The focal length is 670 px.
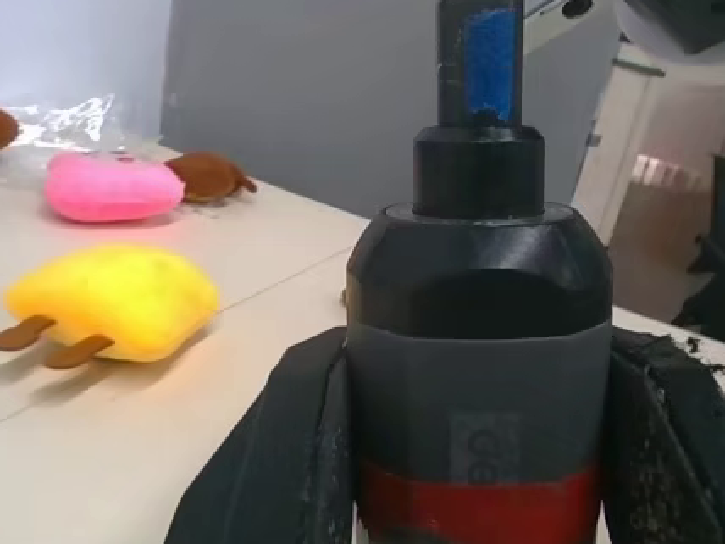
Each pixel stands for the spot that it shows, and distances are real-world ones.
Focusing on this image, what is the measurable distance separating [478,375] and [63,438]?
0.278 metres

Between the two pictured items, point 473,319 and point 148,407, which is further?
point 148,407

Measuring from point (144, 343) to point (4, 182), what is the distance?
0.344 meters

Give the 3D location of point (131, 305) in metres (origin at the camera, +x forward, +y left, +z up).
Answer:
(0.329, 0.110, -0.016)

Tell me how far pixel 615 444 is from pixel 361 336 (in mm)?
34

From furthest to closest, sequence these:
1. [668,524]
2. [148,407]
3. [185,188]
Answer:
1. [185,188]
2. [148,407]
3. [668,524]

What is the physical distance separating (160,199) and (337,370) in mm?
499

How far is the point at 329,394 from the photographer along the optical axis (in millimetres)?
78

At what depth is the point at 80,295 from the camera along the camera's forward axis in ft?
1.075

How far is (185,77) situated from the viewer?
0.899m

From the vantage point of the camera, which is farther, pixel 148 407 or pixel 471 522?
pixel 148 407

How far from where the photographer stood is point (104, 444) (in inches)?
12.01

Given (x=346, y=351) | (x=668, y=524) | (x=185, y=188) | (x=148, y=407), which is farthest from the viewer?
(x=185, y=188)

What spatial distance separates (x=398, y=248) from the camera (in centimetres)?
7.9

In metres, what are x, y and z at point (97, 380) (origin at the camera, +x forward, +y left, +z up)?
(0.349, 0.134, -0.055)

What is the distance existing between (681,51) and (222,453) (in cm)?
12.1

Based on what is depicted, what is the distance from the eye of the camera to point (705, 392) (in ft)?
0.226

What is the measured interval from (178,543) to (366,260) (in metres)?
0.037

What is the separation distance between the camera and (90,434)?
0.309 m

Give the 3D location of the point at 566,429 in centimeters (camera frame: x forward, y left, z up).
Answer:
(7.6, -2.4, -1.8)

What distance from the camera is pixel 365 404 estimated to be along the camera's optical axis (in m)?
0.083

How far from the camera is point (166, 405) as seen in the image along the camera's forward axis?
1.121ft
